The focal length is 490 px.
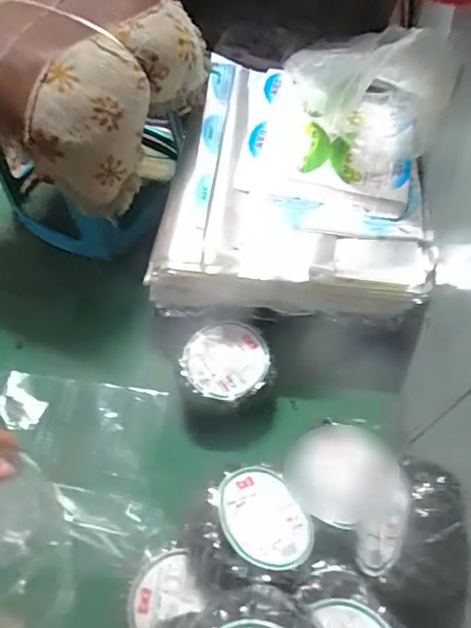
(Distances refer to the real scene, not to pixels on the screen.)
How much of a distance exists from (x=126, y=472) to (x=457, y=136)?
816mm

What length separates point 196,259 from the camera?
2.874 feet

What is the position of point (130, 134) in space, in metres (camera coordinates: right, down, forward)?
(-0.176, -0.298, 0.824)

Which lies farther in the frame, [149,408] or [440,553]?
[149,408]

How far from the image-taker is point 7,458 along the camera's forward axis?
16.23 inches

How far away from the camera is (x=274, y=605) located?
53.8 cm

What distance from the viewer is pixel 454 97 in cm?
79.6

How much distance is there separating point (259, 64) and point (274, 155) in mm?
331

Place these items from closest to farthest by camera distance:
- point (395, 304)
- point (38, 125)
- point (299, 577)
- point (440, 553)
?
point (440, 553) → point (299, 577) → point (38, 125) → point (395, 304)

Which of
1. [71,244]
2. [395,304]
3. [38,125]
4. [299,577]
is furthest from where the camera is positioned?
[71,244]

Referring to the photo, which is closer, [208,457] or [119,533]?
[119,533]

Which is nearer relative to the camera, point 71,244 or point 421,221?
point 421,221

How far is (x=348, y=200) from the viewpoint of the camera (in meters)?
0.901

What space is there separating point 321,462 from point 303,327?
31.9 centimetres

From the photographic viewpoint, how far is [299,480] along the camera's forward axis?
2.539 ft

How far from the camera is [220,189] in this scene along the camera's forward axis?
3.101ft

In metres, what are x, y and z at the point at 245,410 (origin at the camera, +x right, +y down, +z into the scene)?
(0.018, 0.170, 0.855)

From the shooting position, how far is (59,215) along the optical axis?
3.656 ft

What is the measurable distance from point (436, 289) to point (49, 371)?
74.5cm

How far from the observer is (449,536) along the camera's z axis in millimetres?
571

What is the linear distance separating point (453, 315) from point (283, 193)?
0.370 metres

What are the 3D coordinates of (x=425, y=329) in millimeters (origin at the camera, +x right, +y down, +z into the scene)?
(325, 26, 827)

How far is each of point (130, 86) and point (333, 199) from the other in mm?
400
